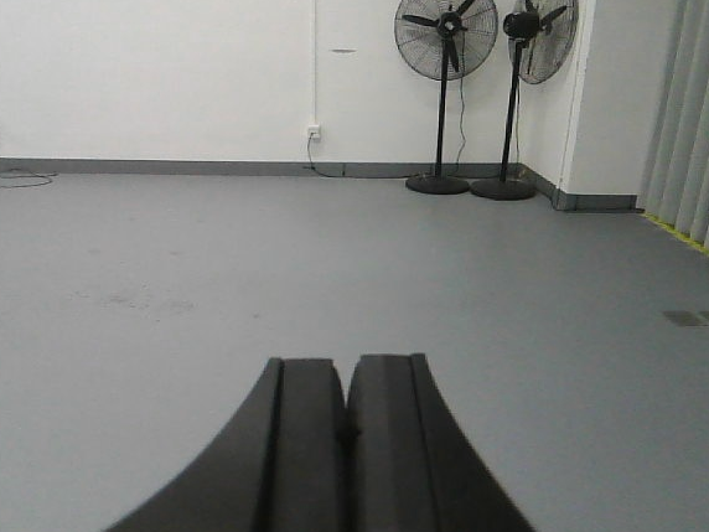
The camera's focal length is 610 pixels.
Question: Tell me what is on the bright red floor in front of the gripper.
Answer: The floor is grey, not bright red, and it is mostly empty apart from a few faint marks in front of the gripper.

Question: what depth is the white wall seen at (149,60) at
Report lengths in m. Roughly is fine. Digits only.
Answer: 3.6

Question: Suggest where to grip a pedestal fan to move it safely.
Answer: By its upright pole

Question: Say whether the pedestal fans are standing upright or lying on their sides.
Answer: The pedestal fans are standing upright.

